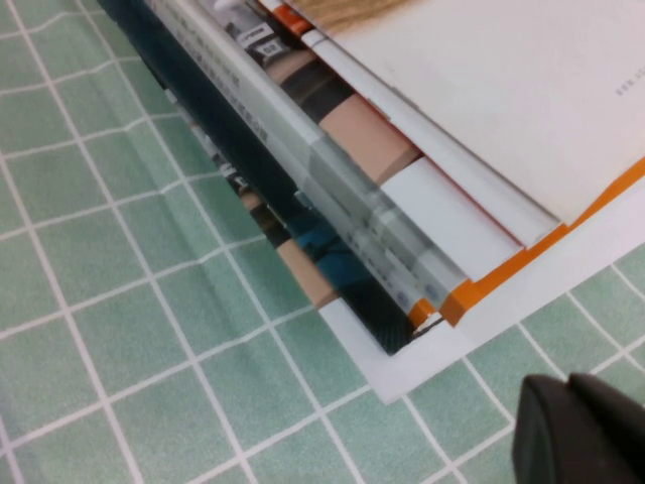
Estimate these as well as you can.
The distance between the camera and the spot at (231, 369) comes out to 27.4 cm.
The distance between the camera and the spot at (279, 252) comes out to 25.7 cm.
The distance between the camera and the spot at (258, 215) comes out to 26.7 cm.
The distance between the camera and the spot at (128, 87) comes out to 36.4 cm.
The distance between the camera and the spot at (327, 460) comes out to 25.8 cm.
